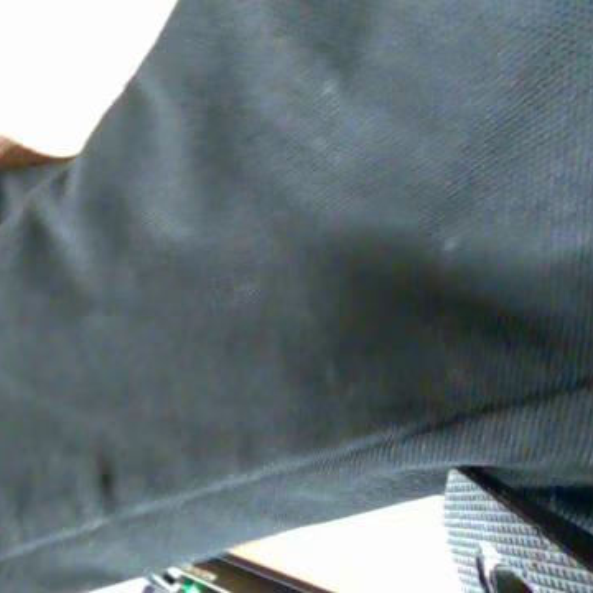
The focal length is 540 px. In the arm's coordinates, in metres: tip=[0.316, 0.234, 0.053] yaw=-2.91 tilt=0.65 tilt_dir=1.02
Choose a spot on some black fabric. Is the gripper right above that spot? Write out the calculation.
Black fabric: at (374, 269)
Where the gripper would land: (296, 366)
Error right in the image ≈ 0.008 m
Error up in the image ≈ 0.022 m
Image right, in the arm's axes = (cos(yaw), sin(yaw)) = (cos(-2.91), sin(-2.91)) = (-0.973, -0.230)
Image up, in the arm's axes = (-sin(yaw), cos(yaw)) = (0.230, -0.973)
Move = error right * image right + error up * image up = 0.008 * (-0.973, -0.230) + 0.022 * (0.230, -0.973) = (-0.003, -0.023) m
Goal = tip + move = (0.316, 0.234) + (-0.003, -0.023) = (0.313, 0.211) m
Distance to move = sqrt((-0.003)^2 + (-0.023)^2) = 0.023 m
Lined up (within 0.02 m)? 0.023 >= 0.02, so no
